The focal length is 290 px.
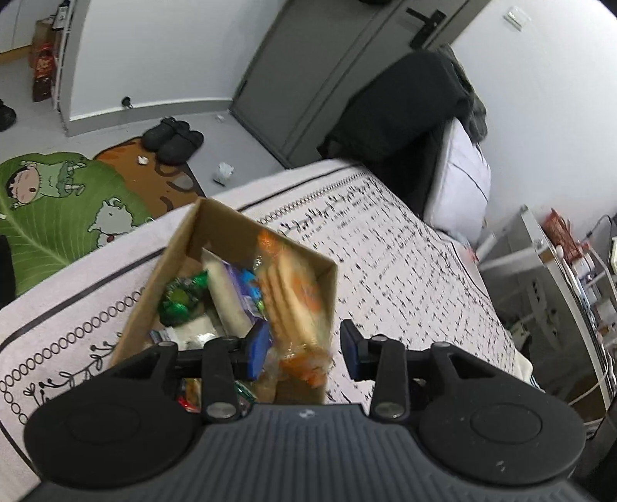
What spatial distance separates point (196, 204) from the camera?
241mm

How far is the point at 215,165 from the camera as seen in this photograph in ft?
3.681

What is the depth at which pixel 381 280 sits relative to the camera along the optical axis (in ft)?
1.478

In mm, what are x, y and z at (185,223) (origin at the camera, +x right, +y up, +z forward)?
(-100, 28, 224)

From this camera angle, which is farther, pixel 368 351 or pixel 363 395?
pixel 363 395

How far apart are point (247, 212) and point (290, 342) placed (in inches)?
10.97

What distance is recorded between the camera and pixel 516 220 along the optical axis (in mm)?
825

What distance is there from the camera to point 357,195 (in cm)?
56.9

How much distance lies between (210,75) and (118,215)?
0.848 metres

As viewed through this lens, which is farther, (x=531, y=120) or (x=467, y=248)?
(x=531, y=120)

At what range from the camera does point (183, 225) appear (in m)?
0.222

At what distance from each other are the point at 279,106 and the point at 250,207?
109.5 cm

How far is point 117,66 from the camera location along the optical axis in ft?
2.381

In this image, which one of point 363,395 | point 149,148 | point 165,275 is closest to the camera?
point 165,275

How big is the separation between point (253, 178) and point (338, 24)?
2.645 ft

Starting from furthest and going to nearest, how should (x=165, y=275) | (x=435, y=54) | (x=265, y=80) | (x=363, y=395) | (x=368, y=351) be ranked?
(x=265, y=80) → (x=435, y=54) → (x=363, y=395) → (x=165, y=275) → (x=368, y=351)

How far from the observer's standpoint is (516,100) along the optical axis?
69.4 cm

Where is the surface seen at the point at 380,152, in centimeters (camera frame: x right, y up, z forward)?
(16.3, 22.9, 58.4)

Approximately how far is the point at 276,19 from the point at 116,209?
3.797 ft

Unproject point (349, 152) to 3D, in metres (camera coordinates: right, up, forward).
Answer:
(0.109, 0.260, 0.677)

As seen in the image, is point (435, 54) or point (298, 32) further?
point (298, 32)

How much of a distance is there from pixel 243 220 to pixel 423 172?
1.617 feet

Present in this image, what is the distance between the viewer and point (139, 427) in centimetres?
4.7
